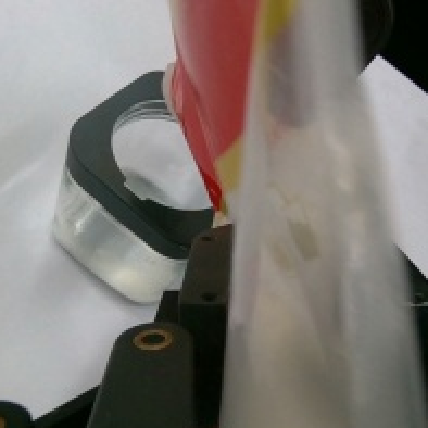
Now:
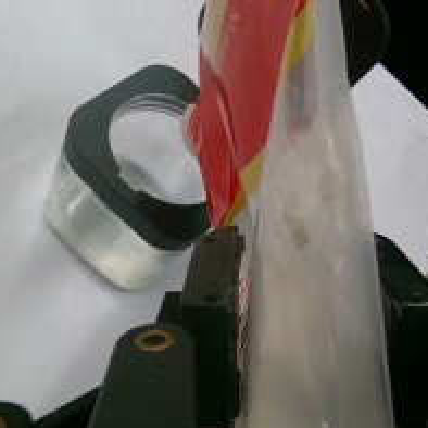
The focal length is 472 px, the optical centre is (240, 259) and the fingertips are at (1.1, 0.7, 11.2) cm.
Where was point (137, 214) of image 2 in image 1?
[146, 223]
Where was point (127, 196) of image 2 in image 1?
[133, 205]
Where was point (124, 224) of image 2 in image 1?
[134, 236]
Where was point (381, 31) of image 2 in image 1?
[384, 14]
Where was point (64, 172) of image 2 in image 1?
[69, 187]
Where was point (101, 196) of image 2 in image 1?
[107, 207]
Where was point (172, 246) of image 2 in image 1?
[184, 254]
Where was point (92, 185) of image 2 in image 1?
[96, 196]
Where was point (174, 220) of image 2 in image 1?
[185, 227]
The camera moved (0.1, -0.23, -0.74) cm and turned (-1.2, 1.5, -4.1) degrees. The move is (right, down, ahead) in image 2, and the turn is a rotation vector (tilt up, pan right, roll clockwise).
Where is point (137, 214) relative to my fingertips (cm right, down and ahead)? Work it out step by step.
Same point in image 1: (146, 223)
Lens distortion: small
With the camera's turn undone = (146, 223) rotated by (1.2, -1.5, 4.1) degrees = (136, 206)
Shift in y = 206 - 214 = -8 px, too small to triangulate
Estimated depth ≈ 19.0 cm
Right of the camera = (x - centre x) * depth / focal length = (137 - 240) * 19.0 / 472 = -4.1 cm
Down from the camera = (y - centre y) * depth / focal length = (214 - 259) * 19.0 / 472 = -1.8 cm
From the fingertips = (right, down, depth) - fingertips = (-4.1, -1.8, 19.0) - (1.1, 0.7, 11.2) = (-5.2, -2.5, 7.8) cm
Would the fingertips close on that exact spot? no
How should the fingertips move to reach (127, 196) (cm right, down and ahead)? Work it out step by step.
Same point in image 1: (133, 205)
Lens distortion: small
With the camera's turn undone = (133, 205) rotated by (1.2, -1.5, 4.1) degrees = (124, 187)
Shift in y = 187 - 196 = -9 px, too small to triangulate
Estimated depth ≈ 18.9 cm
Right of the camera = (x - centre x) * depth / focal length = (127 - 240) * 18.9 / 472 = -4.5 cm
Down from the camera = (y - centre y) * depth / focal length = (196 - 259) * 18.9 / 472 = -2.5 cm
From the fingertips = (right, down, depth) - fingertips = (-4.5, -2.5, 18.9) - (1.1, 0.7, 11.2) = (-5.6, -3.2, 7.7) cm
Would the fingertips close on that exact spot? no
